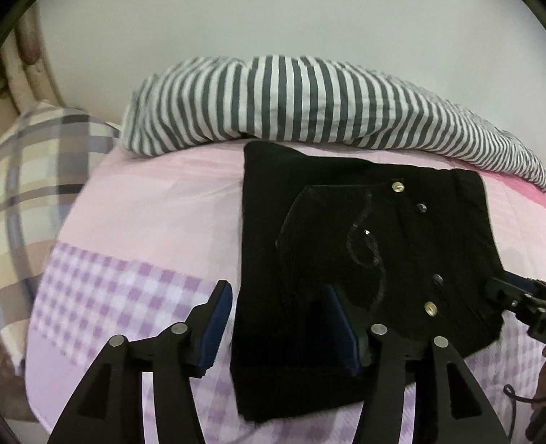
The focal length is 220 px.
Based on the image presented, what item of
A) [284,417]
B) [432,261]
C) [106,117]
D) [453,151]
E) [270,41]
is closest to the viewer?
[284,417]

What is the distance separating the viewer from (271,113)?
22.5 centimetres

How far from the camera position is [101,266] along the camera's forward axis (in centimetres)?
18.2

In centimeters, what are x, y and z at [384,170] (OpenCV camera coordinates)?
(10.5, -5.0, 18.8)

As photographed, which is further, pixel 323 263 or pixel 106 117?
pixel 106 117

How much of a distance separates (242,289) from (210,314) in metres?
0.05

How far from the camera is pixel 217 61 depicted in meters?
0.25

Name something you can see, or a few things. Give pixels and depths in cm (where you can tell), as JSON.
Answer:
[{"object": "plaid pillow", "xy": [32, 171]}, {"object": "pink bed sheet", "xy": [162, 200], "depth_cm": 22.8}, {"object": "black pants", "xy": [349, 243], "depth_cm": 16.0}]

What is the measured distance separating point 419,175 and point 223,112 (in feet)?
0.71

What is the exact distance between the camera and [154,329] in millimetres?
149

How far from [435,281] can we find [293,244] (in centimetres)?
12.0

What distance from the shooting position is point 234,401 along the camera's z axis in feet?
0.40

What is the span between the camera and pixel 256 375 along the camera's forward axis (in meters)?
0.11

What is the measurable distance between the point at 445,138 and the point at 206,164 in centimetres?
33.2

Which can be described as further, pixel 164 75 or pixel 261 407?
pixel 164 75

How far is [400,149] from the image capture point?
271 millimetres

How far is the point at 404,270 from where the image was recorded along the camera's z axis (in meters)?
0.15

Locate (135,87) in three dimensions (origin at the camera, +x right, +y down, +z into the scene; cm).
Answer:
(-32.7, -32.1, 37.8)
